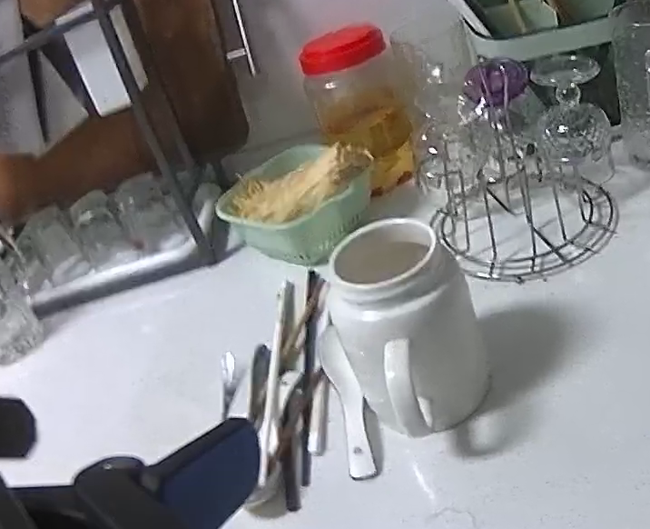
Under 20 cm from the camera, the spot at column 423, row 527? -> no
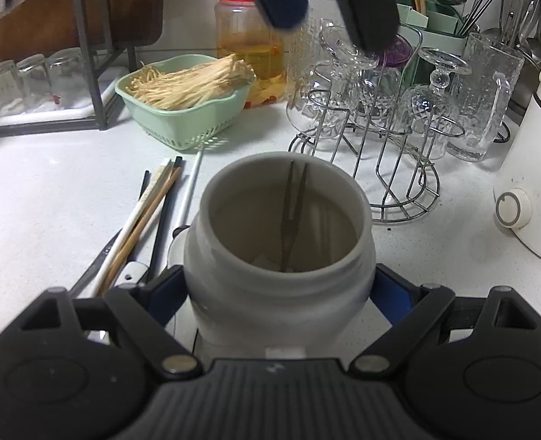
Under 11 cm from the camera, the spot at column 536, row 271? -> no
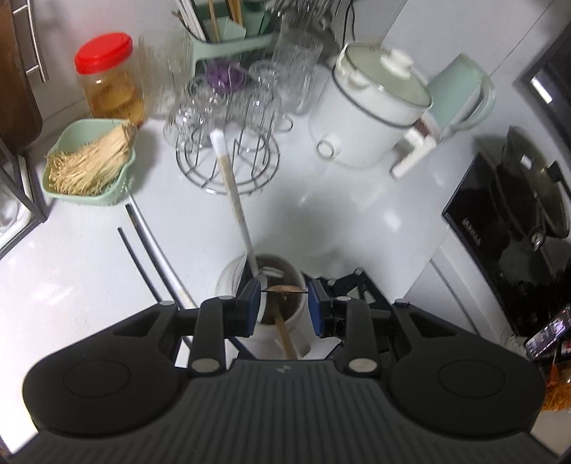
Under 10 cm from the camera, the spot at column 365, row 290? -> no
